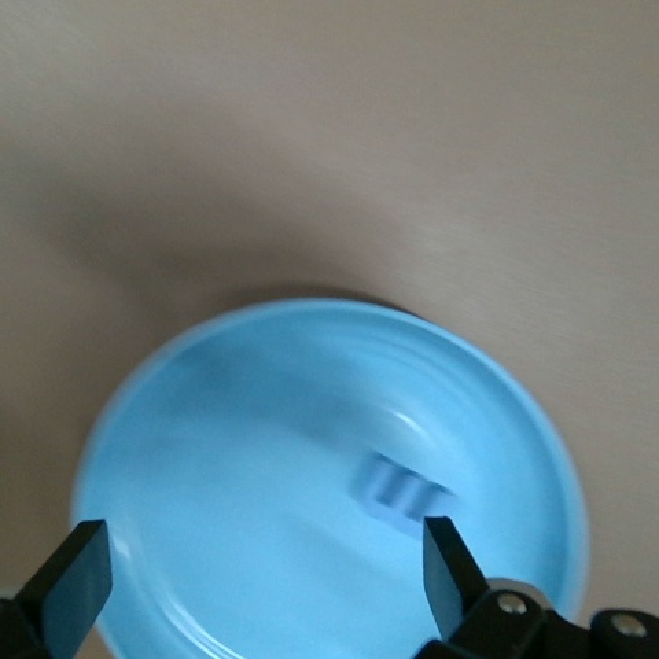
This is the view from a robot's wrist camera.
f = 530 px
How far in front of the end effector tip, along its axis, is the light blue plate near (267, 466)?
To be level with the light blue plate near (267, 466), the gripper must still advance 61 mm.
